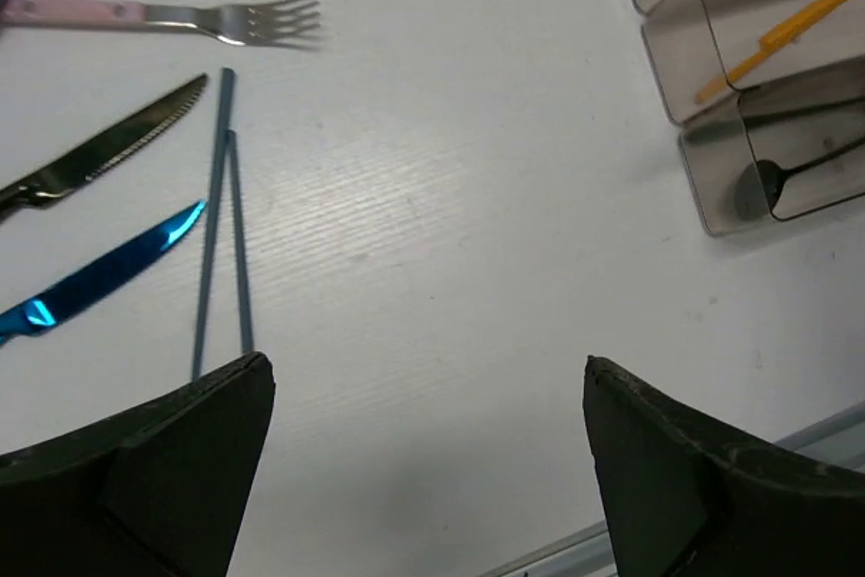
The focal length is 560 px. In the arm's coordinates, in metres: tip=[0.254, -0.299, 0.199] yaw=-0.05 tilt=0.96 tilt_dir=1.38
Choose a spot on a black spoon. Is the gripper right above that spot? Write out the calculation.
Black spoon: at (778, 176)
Where the gripper would land: (375, 351)
Offset right in the picture ≈ 0.271 m
Offset up in the picture ≈ 0.121 m
Picture right, in the arm's axes = (cos(yaw), sin(yaw)) = (cos(-0.05), sin(-0.05)) = (0.999, -0.050)
Picture up, in the arm's axes = (-sin(yaw), cos(yaw)) = (0.050, 0.999)
Move = offset right × picture right + offset up × picture up = 0.271 × (0.999, -0.050) + 0.121 × (0.050, 0.999) = (0.277, 0.107) m
Target = tip + move = (0.254, -0.299) + (0.277, 0.107) = (0.531, -0.192) m
Length of the move = √(0.277² + 0.107²) = 0.297 m
Lined up (within 0.02 m)? 0.297 ≥ 0.02, so no
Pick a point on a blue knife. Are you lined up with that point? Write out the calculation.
Blue knife: at (80, 290)
Where the gripper would land: (375, 351)
Offset right in the picture ≈ -0.165 m
Offset up in the picture ≈ 0.034 m
Picture right, in the arm's axes = (cos(yaw), sin(yaw)) = (cos(-0.05), sin(-0.05)) = (0.999, -0.050)
Picture up, in the arm's axes = (-sin(yaw), cos(yaw)) = (0.050, 0.999)
Move = offset right × picture right + offset up × picture up = -0.165 × (0.999, -0.050) + 0.034 × (0.050, 0.999) = (-0.163, 0.042) m
Target = tip + move = (0.254, -0.299) + (-0.163, 0.042) = (0.091, -0.257) m
Length of the move = √((-0.163)² + 0.042²) = 0.168 m
Lined up (within 0.02 m)? 0.168 ≥ 0.02, so no
